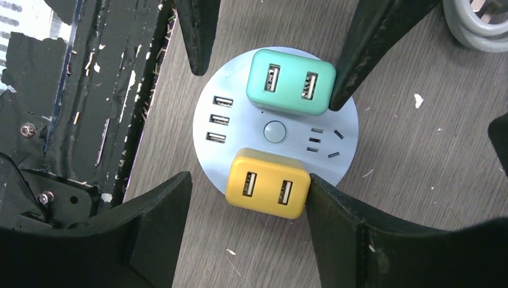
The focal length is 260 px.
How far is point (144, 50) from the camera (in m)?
0.195
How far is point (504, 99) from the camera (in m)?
0.188
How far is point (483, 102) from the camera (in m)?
0.188
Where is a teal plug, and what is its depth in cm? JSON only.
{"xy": [292, 79], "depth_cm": 11.9}
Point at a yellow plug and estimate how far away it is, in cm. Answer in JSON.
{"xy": [269, 181], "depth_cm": 12.6}
